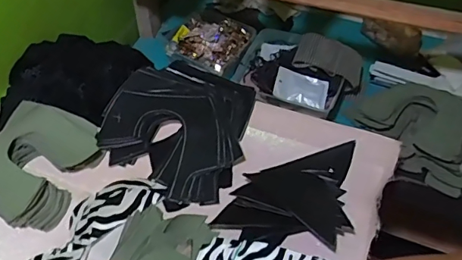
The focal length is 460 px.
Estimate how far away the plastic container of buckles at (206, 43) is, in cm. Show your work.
Edges: (177, 28), (240, 56)
Real span ≈ 15.0 cm
Apparent span = √((240 - 177)² + (56 - 28)²) = 69 px
Distance from the camera = focal length · real span / apparent span = 460 · 15.0 / 69 = 100.0 cm
